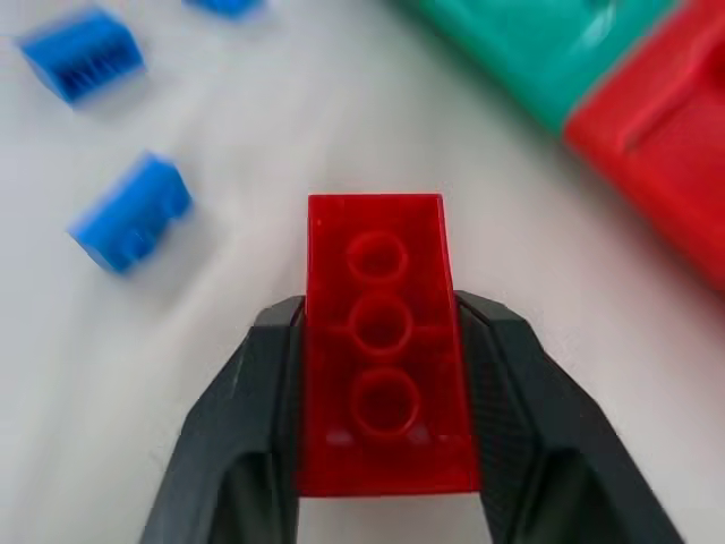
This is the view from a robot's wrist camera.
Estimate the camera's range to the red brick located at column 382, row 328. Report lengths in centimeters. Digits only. 8.6
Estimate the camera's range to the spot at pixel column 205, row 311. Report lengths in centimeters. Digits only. 12.6
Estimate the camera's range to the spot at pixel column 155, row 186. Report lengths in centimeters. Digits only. 12.6
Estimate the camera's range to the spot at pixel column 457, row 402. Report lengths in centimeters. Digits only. 7.9
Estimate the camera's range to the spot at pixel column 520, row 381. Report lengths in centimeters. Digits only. 6.3
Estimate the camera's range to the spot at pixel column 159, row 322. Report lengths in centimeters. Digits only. 12.5
